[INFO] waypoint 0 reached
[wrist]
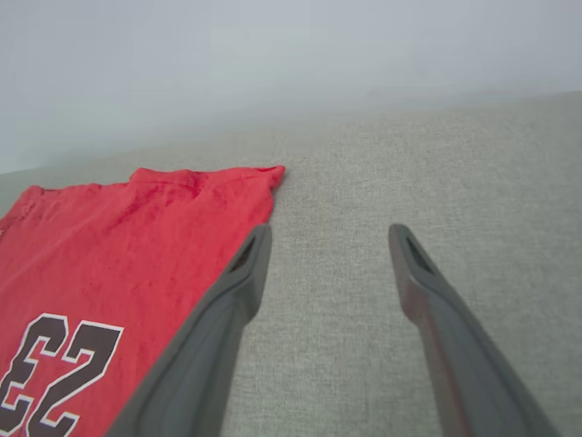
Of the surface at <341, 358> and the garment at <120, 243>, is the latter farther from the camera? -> yes
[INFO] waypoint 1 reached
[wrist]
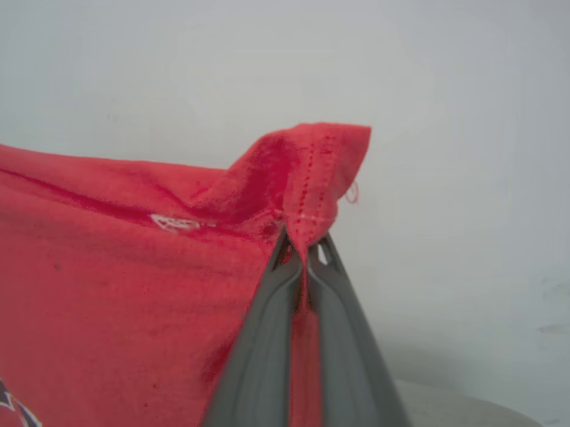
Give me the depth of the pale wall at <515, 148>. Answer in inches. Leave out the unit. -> 13.6
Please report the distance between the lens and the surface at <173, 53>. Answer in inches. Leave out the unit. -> 15.3
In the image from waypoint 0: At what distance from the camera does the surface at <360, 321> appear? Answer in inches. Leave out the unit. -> 6.9
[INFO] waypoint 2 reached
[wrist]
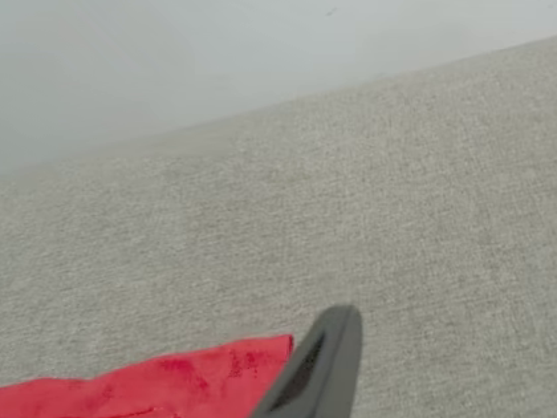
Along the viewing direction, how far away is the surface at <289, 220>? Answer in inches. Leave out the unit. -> 11.0
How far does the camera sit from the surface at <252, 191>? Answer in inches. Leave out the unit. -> 12.2
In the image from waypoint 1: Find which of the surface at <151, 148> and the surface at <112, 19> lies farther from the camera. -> surface at <151, 148>
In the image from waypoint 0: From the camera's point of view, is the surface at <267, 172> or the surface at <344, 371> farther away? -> surface at <267, 172>
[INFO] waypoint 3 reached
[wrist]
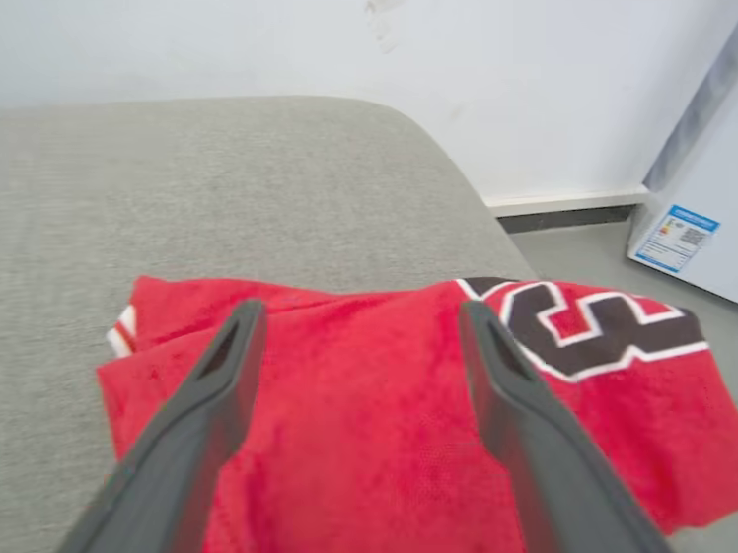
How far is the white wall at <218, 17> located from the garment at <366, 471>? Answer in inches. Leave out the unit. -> 19.6
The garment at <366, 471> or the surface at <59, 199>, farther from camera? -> surface at <59, 199>
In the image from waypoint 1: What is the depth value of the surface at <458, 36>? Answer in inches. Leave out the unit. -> 12.0
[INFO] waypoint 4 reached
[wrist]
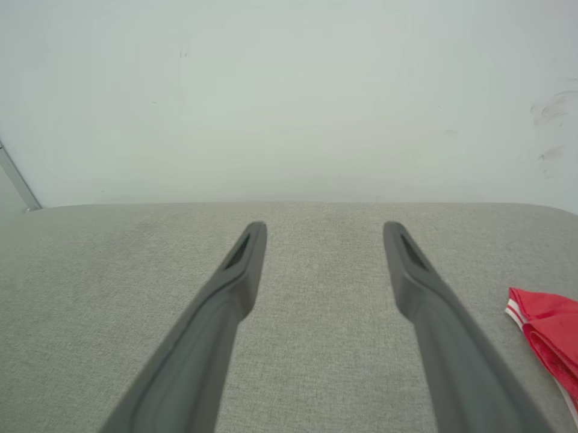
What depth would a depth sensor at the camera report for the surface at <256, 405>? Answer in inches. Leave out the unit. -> 9.2
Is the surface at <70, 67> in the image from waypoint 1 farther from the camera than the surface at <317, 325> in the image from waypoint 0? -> yes
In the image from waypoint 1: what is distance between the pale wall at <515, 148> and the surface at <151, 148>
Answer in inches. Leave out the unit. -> 20.6
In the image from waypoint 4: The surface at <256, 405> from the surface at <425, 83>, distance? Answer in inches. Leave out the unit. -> 22.9
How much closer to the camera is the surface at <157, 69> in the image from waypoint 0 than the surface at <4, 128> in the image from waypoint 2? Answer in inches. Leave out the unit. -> 6.8
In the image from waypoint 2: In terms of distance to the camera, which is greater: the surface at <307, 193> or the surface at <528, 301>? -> surface at <307, 193>
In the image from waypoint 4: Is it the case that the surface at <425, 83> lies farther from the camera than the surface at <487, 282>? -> yes
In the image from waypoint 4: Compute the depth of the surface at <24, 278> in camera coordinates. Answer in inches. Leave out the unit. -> 16.5
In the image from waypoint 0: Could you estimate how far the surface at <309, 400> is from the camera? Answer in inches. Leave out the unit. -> 6.3
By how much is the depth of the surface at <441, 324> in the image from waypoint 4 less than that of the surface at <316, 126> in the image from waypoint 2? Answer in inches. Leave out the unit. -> 11.3
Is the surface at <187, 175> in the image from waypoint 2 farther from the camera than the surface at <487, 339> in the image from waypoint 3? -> yes
